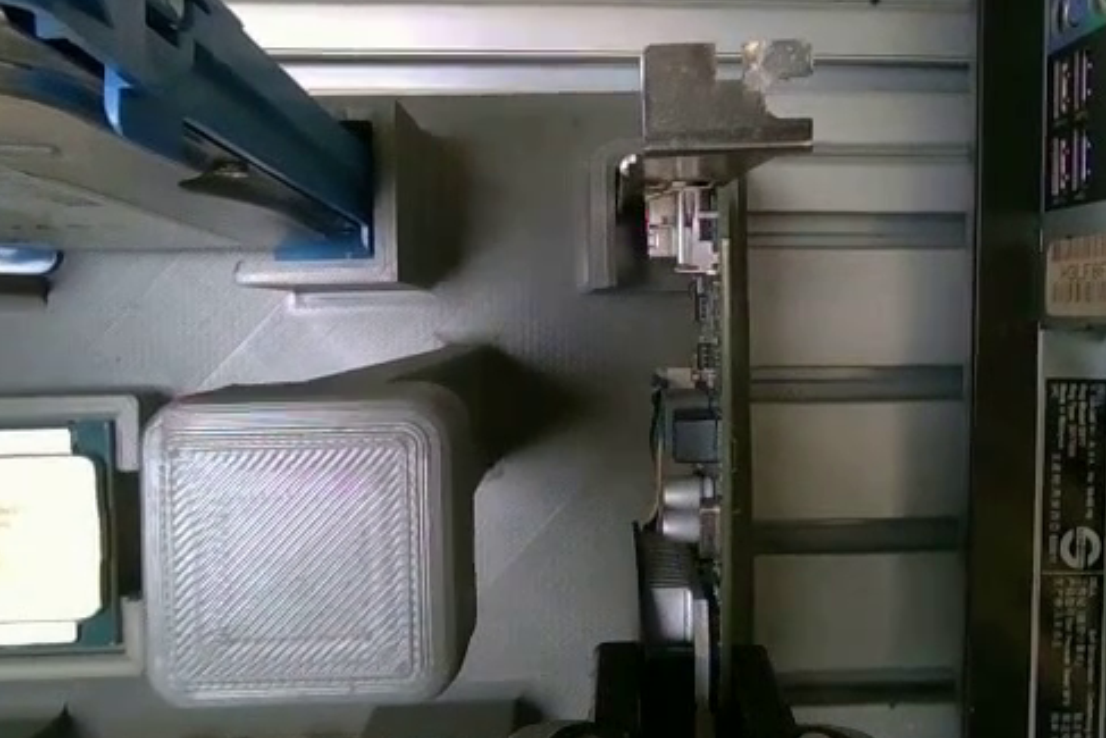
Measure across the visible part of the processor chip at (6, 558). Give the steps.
Actual size ≈ 3.8 cm
Opposite edges: (3, 456), (8, 622)
Size in pixels = √((8 - 3)² + (622 - 456)²) = 166 px
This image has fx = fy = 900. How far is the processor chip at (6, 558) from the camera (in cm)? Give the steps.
Distance from the camera = focal length · actual size / size in pixels = 900 · 3.8 / 166 = 20.6 cm
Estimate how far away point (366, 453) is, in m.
0.08
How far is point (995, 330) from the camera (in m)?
0.21
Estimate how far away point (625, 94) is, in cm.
22.5
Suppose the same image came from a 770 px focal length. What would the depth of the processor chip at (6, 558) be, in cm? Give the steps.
Distance from the camera = focal length · actual size / size in pixels = 770 · 3.8 / 166 = 17.6 cm
